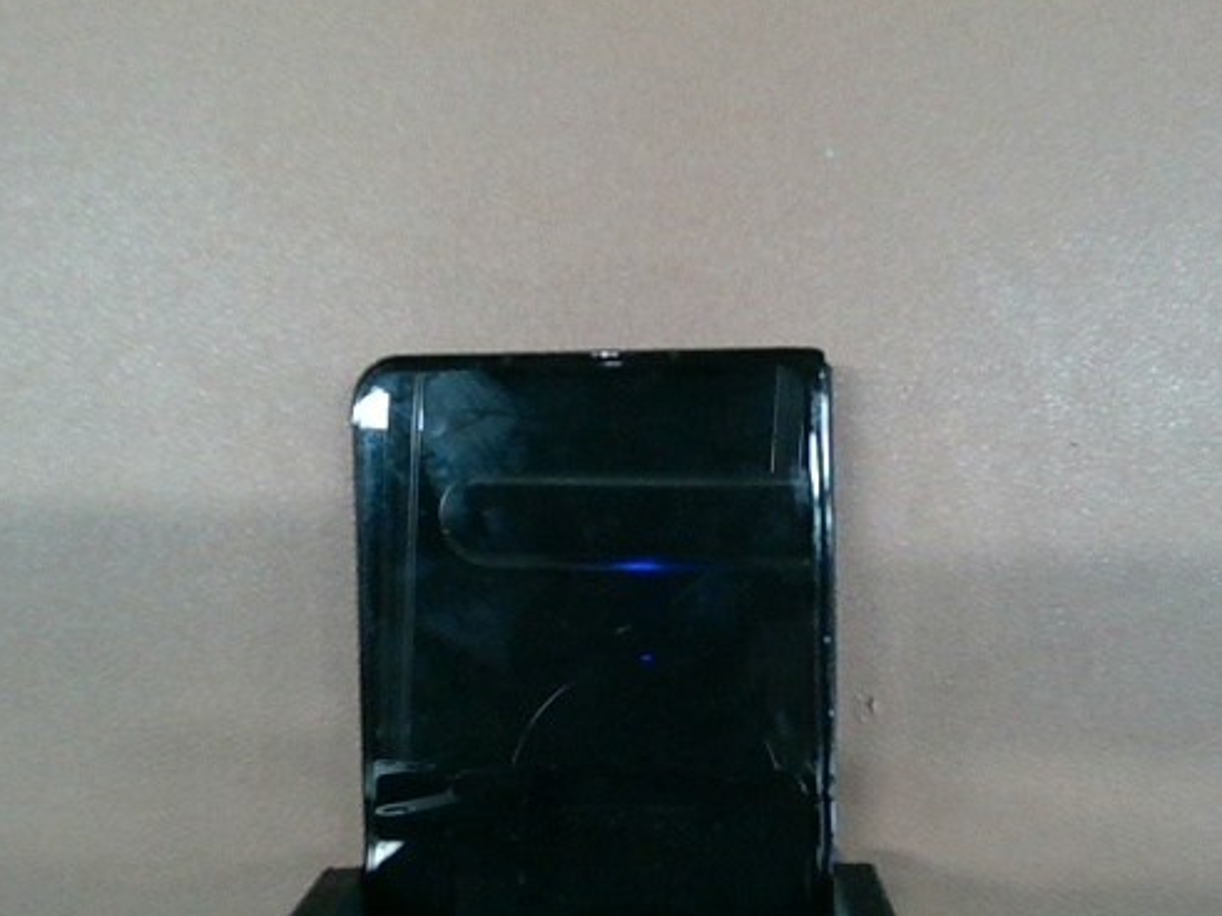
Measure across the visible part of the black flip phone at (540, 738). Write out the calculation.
True size ~ 6.8 cm
Edge pixels: (363, 743), (831, 730)
Size in the image = sqrt((831 - 363)**2 + (743 - 730)**2) = 468 px
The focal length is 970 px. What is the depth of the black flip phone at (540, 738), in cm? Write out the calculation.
Distance from the camera = focal length * true size / size in the image = 970 * 6.8 / 468 = 14.1 cm
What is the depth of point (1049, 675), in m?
0.154
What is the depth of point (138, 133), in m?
0.150
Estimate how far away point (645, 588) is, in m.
0.138
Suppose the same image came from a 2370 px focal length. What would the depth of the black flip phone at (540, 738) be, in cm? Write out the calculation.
Distance from the camera = focal length * true size / size in the image = 2370 * 6.8 / 468 = 34.4 cm
